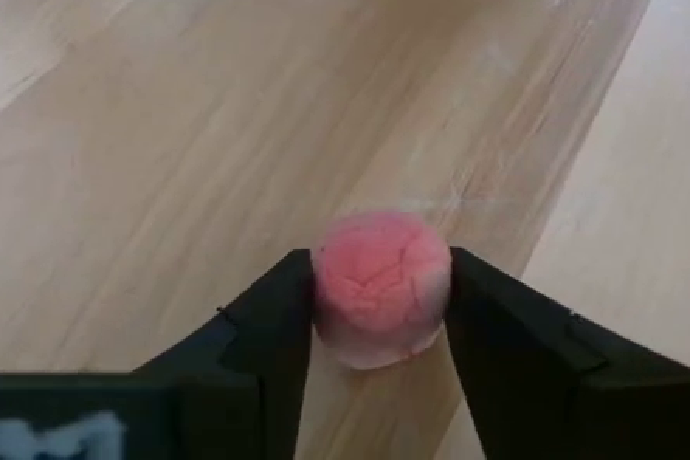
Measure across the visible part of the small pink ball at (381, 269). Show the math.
Actual size ≈ 3.0 cm
Edges: (379, 213), (386, 365)
Size in the image = sqrt((386 - 379)^2 + (365 - 213)^2) = 152 px
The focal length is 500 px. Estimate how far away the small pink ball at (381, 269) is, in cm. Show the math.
Distance = focal length * actual size / size in the image = 500 * 3.0 / 152 = 9.9 cm
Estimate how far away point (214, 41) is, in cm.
15.1
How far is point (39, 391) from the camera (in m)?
0.035
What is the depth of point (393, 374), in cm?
10.8
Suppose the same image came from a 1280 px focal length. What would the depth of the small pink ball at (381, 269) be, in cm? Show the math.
Distance = focal length * actual size / size in the image = 1280 * 3.0 / 152 = 25.3 cm
